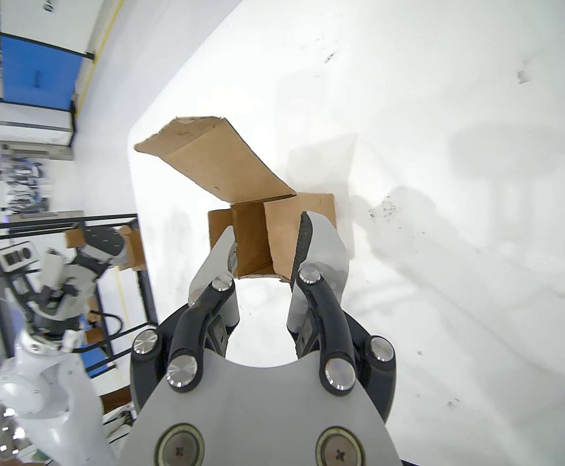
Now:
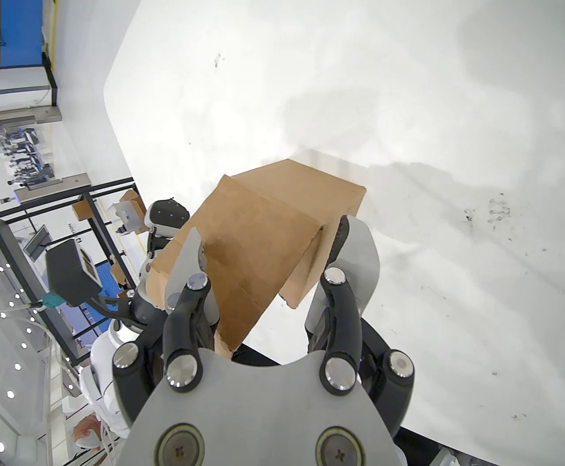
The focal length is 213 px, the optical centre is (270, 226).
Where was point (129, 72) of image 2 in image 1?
[157, 120]
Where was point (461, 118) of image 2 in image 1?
[363, 150]
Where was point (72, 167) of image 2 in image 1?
[69, 204]
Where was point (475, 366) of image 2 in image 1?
[406, 344]
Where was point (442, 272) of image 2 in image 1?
[367, 257]
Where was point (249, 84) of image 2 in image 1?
[243, 132]
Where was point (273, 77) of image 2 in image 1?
[258, 128]
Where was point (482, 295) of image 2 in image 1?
[396, 271]
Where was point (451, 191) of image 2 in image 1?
[363, 195]
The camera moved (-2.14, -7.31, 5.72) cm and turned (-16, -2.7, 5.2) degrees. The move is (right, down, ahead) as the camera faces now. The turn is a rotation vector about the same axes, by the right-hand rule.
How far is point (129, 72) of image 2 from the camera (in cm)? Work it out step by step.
In image 1: (157, 120)
Lens distortion: too large to triangulate
Estimated depth ≈ 33.0 cm
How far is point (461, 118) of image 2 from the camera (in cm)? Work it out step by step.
In image 1: (363, 150)
Lens distortion: too large to triangulate
Estimated depth ≈ 11.3 cm
